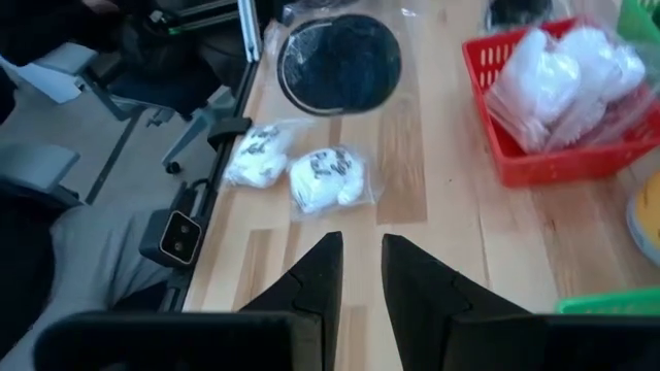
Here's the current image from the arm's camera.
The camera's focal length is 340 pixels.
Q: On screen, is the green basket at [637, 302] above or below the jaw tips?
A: below
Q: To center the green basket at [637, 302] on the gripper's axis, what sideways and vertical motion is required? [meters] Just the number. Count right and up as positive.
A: 0.158, -0.068
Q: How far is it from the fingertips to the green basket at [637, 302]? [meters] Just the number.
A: 0.180
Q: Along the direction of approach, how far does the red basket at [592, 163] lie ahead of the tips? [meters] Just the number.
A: 0.147
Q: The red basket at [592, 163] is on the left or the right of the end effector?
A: right
